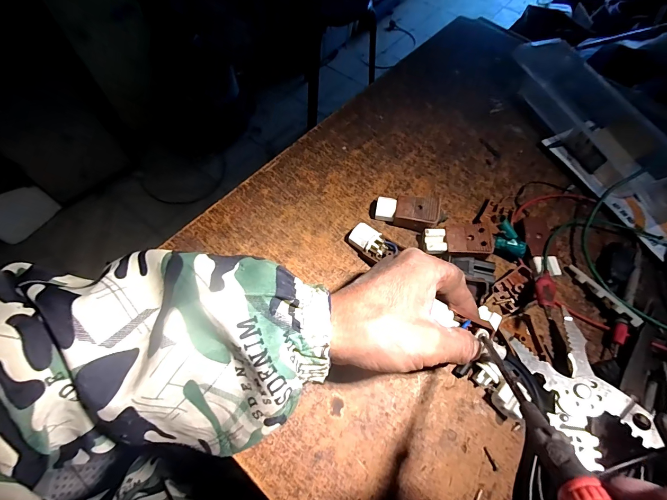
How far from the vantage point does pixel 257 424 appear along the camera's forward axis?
7.53 inches

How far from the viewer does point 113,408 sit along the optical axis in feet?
0.58

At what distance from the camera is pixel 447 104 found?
15.59 inches

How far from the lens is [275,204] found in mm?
322

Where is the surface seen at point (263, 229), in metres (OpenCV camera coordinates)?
(-0.067, -0.019, 0.309)

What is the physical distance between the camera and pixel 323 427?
0.794 ft

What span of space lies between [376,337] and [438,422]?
11.2cm

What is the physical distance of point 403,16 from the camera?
1967mm

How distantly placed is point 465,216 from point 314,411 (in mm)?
230

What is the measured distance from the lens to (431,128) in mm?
377

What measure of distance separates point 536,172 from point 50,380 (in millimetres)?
450

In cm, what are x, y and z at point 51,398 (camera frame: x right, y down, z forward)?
(-15.7, 8.3, 18.0)

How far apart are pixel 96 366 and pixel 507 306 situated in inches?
12.06

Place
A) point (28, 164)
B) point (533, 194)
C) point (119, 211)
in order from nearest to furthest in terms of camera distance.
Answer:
point (533, 194) < point (28, 164) < point (119, 211)

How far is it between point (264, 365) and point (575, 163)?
38.4 centimetres

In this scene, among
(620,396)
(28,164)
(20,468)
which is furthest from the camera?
(28,164)

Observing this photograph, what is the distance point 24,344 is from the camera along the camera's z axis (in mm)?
176

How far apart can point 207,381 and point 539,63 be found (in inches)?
19.52

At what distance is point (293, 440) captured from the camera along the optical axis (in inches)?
9.34

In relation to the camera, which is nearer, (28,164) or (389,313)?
(389,313)

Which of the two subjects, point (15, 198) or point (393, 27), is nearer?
point (15, 198)

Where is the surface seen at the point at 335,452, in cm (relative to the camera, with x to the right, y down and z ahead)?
(0.1, 14.8, 23.6)

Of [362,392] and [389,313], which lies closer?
[389,313]
